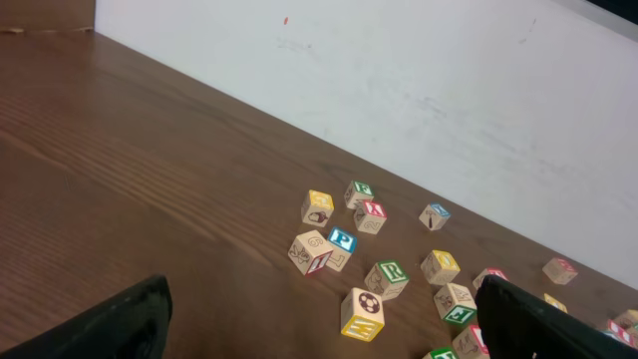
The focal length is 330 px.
Which half, top or bottom, does the cow cube at (440, 267) occupy after the frame is given a three-quarter turn clockwise? Answer in JSON. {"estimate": "top"}
Would the small wooden letter cube at (311, 249) have to shift left in the image to move horizontally toward the cow cube at (440, 267)? Answer in JSON. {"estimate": "no"}
